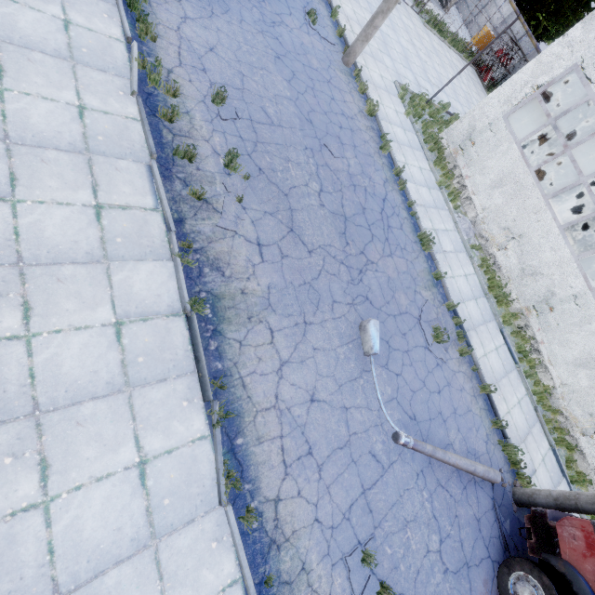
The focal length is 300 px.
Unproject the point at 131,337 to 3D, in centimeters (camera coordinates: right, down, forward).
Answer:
(-253, 60, 453)

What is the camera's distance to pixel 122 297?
4.61m

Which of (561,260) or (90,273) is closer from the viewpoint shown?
(90,273)

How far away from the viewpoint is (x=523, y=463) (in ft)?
29.5

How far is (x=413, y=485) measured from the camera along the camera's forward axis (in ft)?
22.0

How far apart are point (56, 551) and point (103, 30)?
29.0 ft

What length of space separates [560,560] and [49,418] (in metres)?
10.0

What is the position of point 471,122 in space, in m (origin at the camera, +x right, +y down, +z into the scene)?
(7.95, -7.99, 13.56)

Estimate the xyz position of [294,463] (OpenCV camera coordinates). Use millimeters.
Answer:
(-58, 2966, 5316)

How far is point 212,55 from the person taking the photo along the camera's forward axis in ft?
25.2

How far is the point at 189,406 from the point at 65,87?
5914 mm

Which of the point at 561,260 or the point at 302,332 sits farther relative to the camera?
the point at 561,260

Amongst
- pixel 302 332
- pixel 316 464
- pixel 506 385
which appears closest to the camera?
pixel 316 464

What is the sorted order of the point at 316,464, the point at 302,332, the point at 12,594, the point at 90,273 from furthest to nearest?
the point at 302,332
the point at 316,464
the point at 90,273
the point at 12,594

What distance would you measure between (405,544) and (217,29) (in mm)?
13286

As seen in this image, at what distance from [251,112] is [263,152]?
4.06ft

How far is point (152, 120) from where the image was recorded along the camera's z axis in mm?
6008

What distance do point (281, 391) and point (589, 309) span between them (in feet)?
41.5

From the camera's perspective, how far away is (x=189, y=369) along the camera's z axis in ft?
15.9

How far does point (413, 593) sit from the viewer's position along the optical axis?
5809mm

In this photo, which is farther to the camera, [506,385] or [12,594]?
[506,385]

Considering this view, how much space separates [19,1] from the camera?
5266 millimetres

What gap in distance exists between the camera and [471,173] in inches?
543
